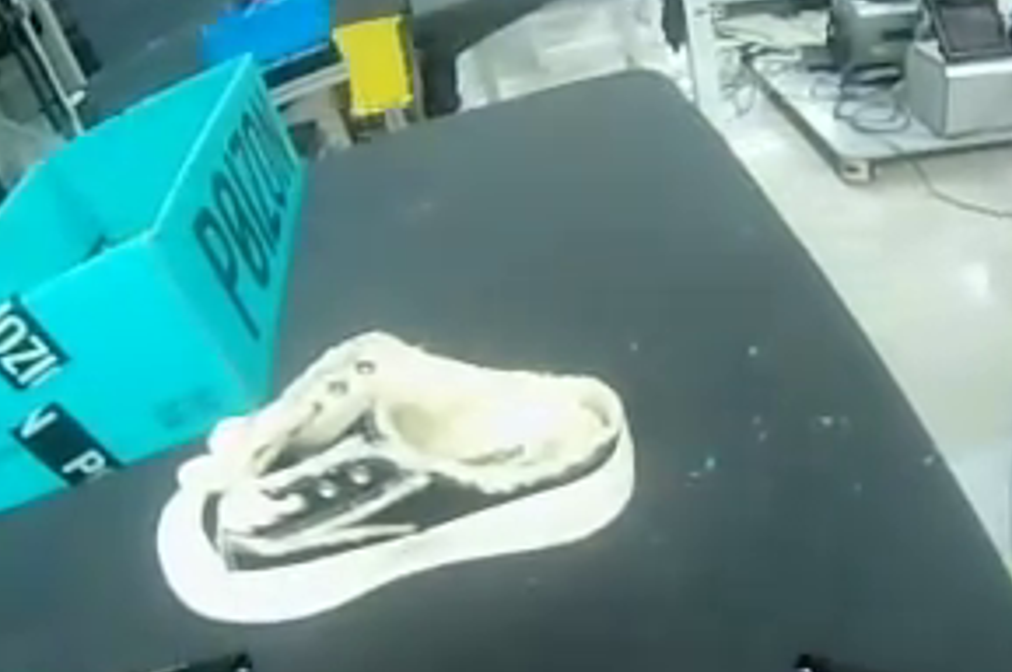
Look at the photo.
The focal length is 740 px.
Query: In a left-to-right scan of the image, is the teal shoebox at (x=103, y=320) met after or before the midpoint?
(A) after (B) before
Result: (B)
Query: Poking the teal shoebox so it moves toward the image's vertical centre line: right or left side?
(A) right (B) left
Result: (B)
